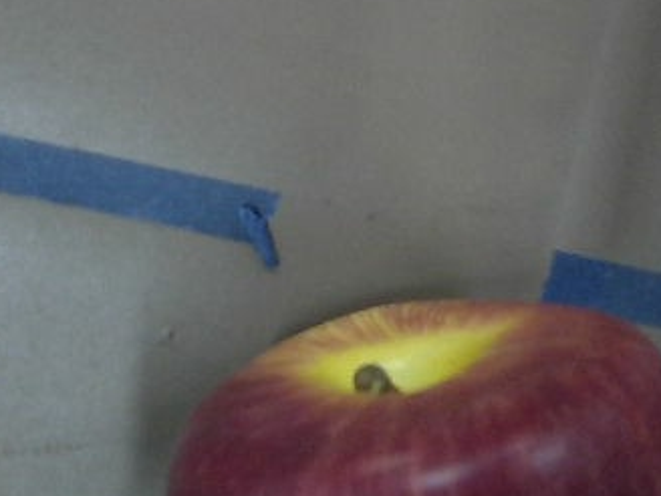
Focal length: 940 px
Distance of point column 575, row 154 relative to point column 458, row 226? -> A string stretched from point column 458, row 226 to point column 575, row 154 would measure 2.5 cm.
Depth of point column 458, row 226 from the viewer? -> Point column 458, row 226 has a depth from the camera of 16.9 cm.
If I'm looking through this camera, how far away is point column 583, row 382? -> The image puts point column 583, row 382 at a depth of 13.4 cm.
i need the depth for point column 47, row 212 -> From the lens, point column 47, row 212 is about 16.4 cm away.
Give me the depth of point column 575, row 154. -> The depth at point column 575, row 154 is 16.8 cm.
Distance from camera to point column 71, row 345: does it exceed 10 cm? -> Yes
